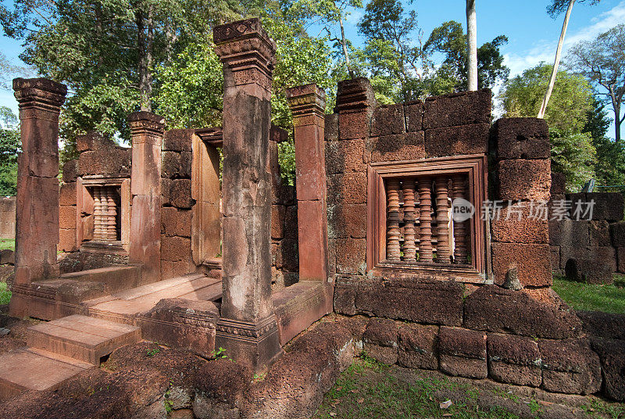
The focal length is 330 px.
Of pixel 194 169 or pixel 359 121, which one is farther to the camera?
pixel 194 169

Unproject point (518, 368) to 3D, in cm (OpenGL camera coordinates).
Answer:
(224, -173, -362)

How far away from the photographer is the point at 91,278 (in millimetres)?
5551

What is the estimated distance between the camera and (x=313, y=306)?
4363 millimetres

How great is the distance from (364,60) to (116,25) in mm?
11888

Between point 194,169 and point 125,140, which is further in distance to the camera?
point 125,140

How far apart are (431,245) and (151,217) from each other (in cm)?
529

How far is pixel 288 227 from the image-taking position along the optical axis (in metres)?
5.59

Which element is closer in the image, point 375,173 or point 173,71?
point 375,173

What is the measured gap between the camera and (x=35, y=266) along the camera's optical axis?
511cm

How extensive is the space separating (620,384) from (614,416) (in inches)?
13.5

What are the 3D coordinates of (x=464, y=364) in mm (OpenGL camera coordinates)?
(1743, -1779, -3818)

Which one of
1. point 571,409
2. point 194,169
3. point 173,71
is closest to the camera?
point 571,409

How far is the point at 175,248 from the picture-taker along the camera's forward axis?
6.73 meters

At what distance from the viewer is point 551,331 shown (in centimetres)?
375

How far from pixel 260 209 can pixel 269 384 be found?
1564 mm

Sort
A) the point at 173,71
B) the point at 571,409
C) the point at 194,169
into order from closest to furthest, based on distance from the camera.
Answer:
the point at 571,409 → the point at 194,169 → the point at 173,71

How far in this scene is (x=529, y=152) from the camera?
397cm

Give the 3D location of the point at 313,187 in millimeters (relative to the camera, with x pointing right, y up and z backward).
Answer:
(17, 323, -4828)

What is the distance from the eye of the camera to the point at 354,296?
4.76m

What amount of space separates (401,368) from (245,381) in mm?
2138

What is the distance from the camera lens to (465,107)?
4340mm

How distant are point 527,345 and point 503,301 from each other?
0.53 metres
